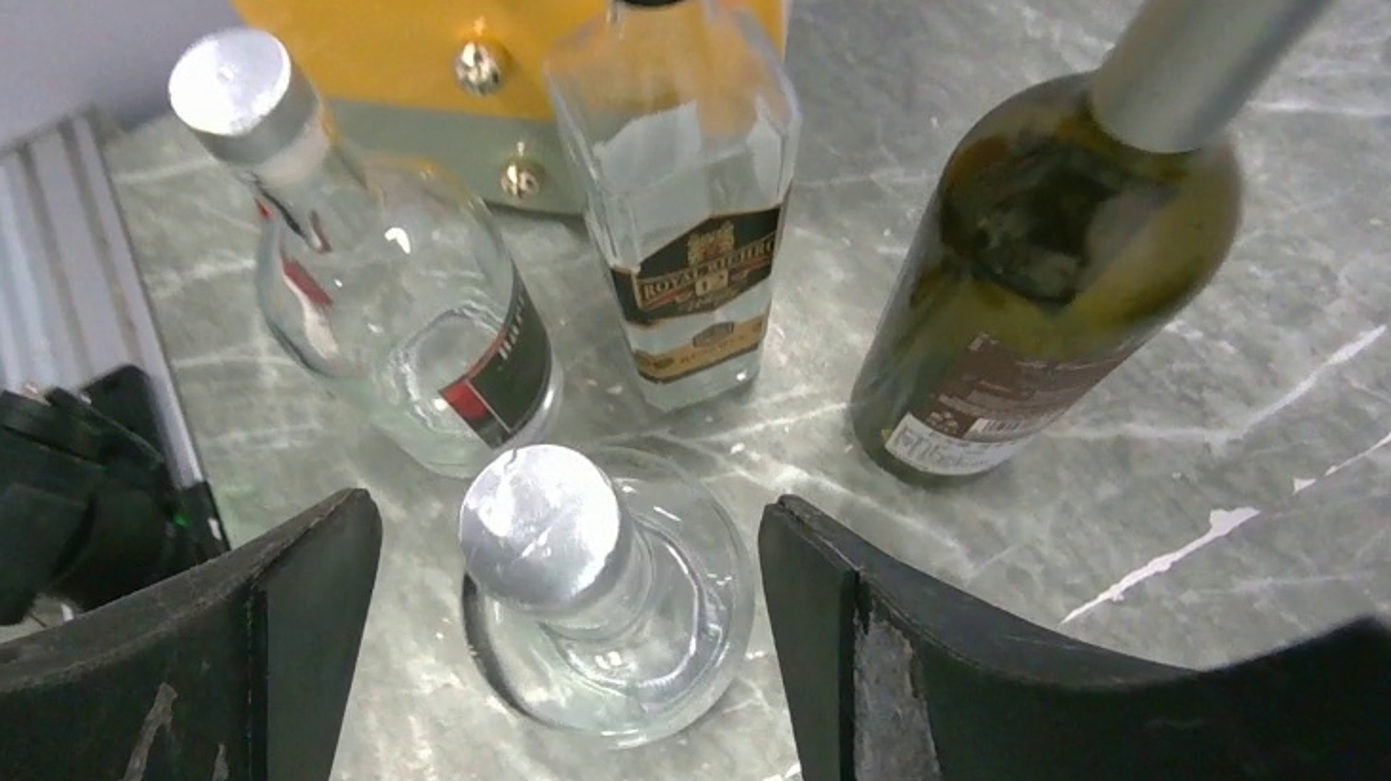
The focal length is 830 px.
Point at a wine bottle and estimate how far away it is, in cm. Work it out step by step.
Pixel: (1080, 223)
Edges: (1018, 95), (1195, 294)
Size in pixels = √((1195 - 1018)² + (294 - 95)²) = 266 px
Actual size ≈ 6.8 cm
Distance from the camera = focal length × actual size / size in pixels = 830 × 6.8 / 266 = 21.2 cm
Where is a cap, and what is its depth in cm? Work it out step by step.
Pixel: (240, 90)
Edges: (201, 39), (279, 151)
Size in pixels = √((279 - 201)² + (151 - 39)²) = 136 px
Actual size ≈ 3.6 cm
Distance from the camera = focal length × actual size / size in pixels = 830 × 3.6 / 136 = 22.0 cm
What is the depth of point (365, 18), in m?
0.324
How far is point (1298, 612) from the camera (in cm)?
34.3
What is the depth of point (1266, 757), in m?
0.040
